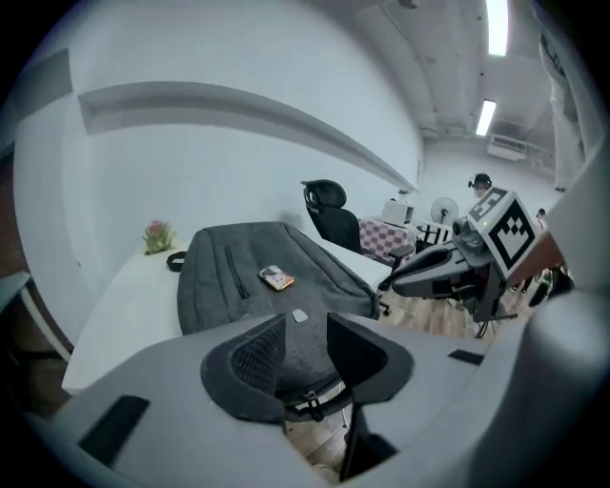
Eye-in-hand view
Question: Roughly how far is the spot at 422,199 from the spot at 249,270 in the actual scene? No need to be exact.
Answer: 5.14 m.

Question: What's the distance between the spot at 297,178 and the spot at 304,251? No need to be exact.
Answer: 0.83 m.

Question: please estimate depth for the spot at 304,251
No need to be exact.
Answer: 0.37 m.

